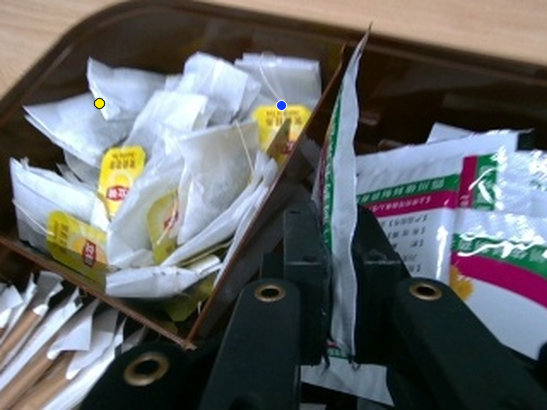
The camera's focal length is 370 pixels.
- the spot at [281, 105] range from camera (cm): 17
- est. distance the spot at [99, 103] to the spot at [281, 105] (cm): 8
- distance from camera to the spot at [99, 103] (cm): 18
